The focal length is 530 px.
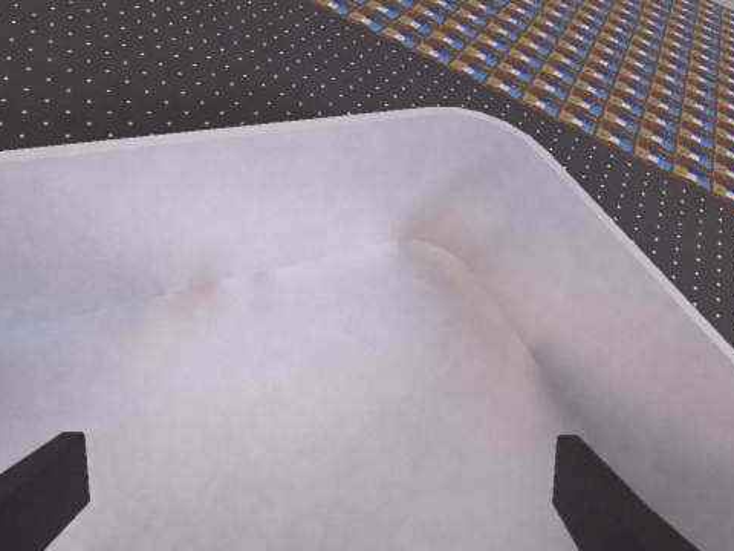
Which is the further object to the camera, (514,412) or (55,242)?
(514,412)

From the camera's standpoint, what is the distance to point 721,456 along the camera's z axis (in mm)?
145

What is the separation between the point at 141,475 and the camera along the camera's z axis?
0.498 ft

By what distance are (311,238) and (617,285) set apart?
4.28 inches

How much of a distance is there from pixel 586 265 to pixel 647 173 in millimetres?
183

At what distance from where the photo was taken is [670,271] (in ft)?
0.857

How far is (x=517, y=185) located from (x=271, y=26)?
8.48 inches

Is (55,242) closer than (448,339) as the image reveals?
Yes

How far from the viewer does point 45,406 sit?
0.159m

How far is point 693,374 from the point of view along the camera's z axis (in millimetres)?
146

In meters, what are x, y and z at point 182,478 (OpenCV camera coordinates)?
(-0.053, 0.058, 0.153)

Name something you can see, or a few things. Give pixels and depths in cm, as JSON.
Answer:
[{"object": "bin", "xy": [328, 346], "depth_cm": 19.0}]

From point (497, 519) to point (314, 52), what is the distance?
27.2cm

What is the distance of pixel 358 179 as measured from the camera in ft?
0.619

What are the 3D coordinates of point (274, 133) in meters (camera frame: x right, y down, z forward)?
(-0.027, -0.042, 0.156)

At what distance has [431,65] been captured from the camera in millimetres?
341

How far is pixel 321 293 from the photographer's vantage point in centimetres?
20.5
